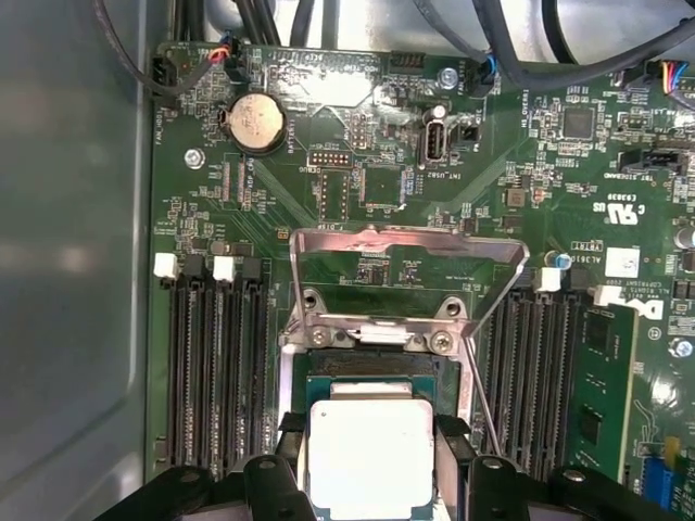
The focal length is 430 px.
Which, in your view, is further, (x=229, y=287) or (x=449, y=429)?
(x=229, y=287)

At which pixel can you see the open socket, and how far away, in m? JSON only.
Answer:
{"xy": [326, 364], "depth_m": 0.160}

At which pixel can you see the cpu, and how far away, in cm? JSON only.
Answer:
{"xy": [369, 456], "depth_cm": 14.1}

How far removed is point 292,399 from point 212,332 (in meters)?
0.041

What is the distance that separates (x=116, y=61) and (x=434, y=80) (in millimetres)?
113

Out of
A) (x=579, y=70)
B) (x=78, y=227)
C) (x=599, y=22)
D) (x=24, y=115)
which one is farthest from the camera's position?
(x=599, y=22)

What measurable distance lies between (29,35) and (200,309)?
0.098m

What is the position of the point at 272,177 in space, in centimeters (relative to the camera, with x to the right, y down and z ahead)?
(-2.9, -3.4, 16.6)

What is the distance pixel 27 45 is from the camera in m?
0.102

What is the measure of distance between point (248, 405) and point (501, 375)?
0.101 m

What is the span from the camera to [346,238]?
0.167m

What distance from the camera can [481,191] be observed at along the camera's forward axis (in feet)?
0.551

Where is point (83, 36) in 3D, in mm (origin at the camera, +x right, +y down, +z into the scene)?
(-77, -67, 123)

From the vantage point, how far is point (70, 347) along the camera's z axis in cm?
12.6

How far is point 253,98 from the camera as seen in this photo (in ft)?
0.521

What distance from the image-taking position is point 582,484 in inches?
3.82

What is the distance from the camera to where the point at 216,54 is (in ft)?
0.473

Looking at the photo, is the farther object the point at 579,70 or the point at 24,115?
the point at 579,70

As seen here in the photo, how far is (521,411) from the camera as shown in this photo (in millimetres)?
171

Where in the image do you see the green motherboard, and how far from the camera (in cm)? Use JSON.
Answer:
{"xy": [434, 185], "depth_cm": 16.8}
